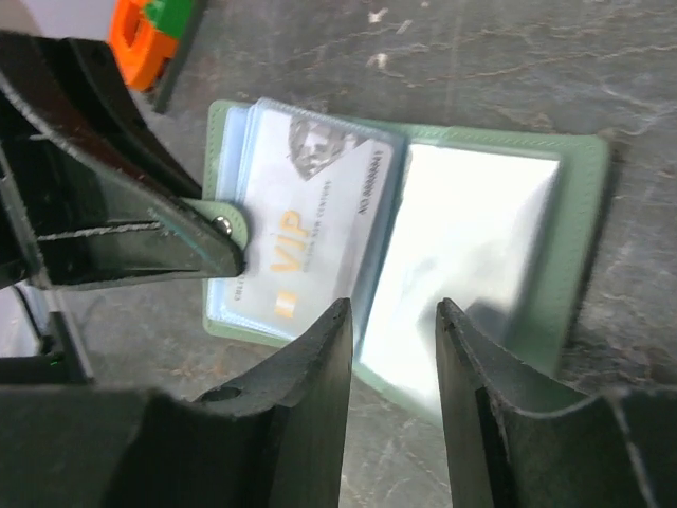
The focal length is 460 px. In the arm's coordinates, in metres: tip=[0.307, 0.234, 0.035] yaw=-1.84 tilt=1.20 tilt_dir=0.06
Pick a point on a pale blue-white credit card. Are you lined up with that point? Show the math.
Pale blue-white credit card: pixel (312, 169)
Going straight down, the gripper lands at: (444, 311)
Gap right in the picture ~ -0.038 m
Gap up in the picture ~ 0.055 m
Picture right, in the arm's axes = (cos(yaw), sin(yaw)) = (cos(-1.84), sin(-1.84)) = (-0.266, -0.964)
Picture up, in the arm's axes = (-sin(yaw), cos(yaw)) = (0.964, -0.266)
Move = gap right * picture right + gap up * picture up = -0.038 * (-0.266, -0.964) + 0.055 * (0.964, -0.266) = (0.063, 0.022) m
New position = tip + move = (0.307, 0.234) + (0.063, 0.022) = (0.370, 0.256) m
Distance to move = sqrt(0.063**2 + 0.022**2) = 0.067 m
Lined up (within 0.02 m)? 0.067 >= 0.02, so no
